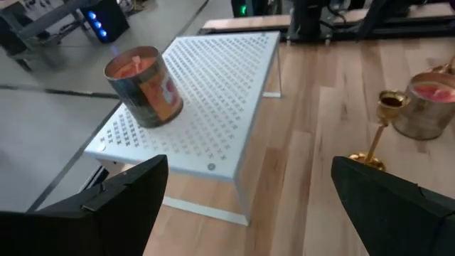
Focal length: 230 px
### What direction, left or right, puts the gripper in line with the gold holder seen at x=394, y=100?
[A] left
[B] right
[B] right

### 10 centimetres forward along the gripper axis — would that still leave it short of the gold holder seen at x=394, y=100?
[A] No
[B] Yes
[B] Yes

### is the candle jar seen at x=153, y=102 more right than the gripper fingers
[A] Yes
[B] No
[B] No

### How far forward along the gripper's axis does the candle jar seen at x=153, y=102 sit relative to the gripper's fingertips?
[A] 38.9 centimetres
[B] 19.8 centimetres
[B] 19.8 centimetres

